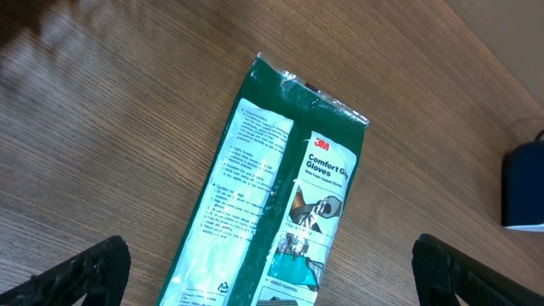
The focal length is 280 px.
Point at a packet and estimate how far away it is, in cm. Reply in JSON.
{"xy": [250, 259], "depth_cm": 22.1}
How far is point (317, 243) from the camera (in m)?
0.242
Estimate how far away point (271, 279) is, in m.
0.225
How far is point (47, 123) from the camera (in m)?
0.191
